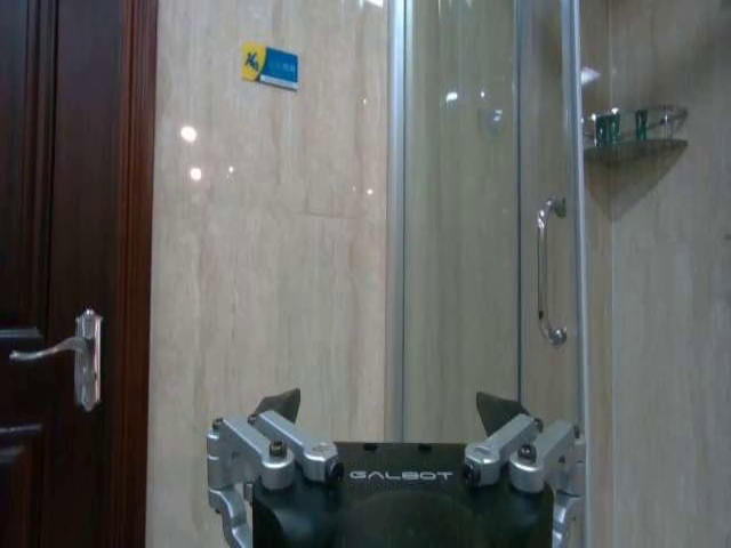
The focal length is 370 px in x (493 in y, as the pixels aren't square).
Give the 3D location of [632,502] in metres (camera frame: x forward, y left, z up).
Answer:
(1.172, -0.827, -0.543)

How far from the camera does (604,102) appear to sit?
1.290 meters

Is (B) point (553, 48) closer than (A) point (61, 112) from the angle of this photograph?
Yes

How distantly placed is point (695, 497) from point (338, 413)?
1.024 metres

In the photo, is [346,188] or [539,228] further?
[346,188]

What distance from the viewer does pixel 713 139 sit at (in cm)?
105.2

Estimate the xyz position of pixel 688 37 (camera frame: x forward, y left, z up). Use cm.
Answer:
(111.3, -94.6, 53.4)

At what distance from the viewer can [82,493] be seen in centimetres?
74.5

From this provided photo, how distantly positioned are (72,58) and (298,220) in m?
0.515

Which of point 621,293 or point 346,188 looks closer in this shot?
point 346,188

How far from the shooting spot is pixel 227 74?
2.591 feet

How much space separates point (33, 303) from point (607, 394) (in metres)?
1.566

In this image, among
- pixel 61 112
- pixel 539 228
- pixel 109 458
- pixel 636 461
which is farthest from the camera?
pixel 636 461

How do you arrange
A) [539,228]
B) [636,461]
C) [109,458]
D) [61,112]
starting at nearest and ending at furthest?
1. [539,228]
2. [109,458]
3. [61,112]
4. [636,461]

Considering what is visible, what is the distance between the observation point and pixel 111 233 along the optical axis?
733 millimetres

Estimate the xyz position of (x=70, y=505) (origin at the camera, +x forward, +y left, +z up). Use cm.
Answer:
(73.6, 60.2, -34.5)

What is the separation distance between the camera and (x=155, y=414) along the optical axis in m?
0.714

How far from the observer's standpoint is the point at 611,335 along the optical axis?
1.257 meters

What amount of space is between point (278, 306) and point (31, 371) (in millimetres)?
476

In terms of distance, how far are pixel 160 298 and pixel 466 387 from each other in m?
0.604

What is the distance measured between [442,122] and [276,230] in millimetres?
410

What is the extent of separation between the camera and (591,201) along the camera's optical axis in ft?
4.086

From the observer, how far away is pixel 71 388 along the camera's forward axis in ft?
2.430
